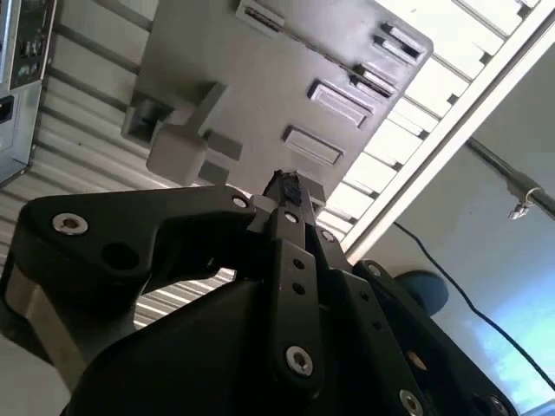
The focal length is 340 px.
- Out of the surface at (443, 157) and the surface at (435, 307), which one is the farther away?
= surface at (435, 307)
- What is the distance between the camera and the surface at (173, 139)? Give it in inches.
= 7.5
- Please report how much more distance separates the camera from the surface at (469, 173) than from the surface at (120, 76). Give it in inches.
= 37.5
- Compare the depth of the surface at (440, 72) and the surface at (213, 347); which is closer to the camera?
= surface at (213, 347)
